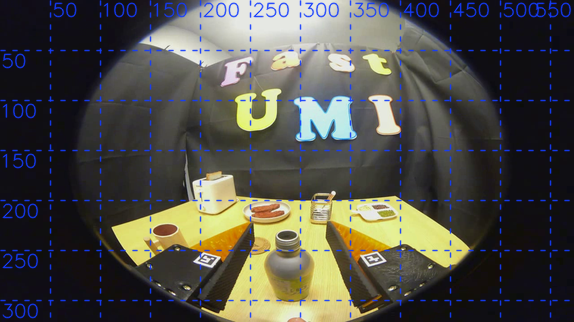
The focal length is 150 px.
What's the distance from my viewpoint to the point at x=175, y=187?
The distance from the camera to the point at x=175, y=187 is 90.1cm.
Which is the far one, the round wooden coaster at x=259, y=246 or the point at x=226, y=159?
Of the round wooden coaster at x=259, y=246 and the point at x=226, y=159, the more distant from the viewpoint is the point at x=226, y=159.
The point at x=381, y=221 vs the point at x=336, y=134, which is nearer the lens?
Of the point at x=381, y=221 and the point at x=336, y=134, the shallower in depth is the point at x=381, y=221.
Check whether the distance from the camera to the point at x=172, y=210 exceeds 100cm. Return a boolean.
False
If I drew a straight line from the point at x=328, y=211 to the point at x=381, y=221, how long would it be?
The point at x=381, y=221 lies at a distance from the point at x=328, y=211 of about 20.7cm.
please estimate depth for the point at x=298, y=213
Seen from the camera, the point at x=298, y=213 lies at a depth of 56.4cm.
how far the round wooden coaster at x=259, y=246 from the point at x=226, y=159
Measured point to point, the round wooden coaster at x=259, y=246 and the point at x=226, y=159 are 73.5cm apart.
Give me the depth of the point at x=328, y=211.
From the look of it, the point at x=328, y=211 is 49.6cm from the camera.
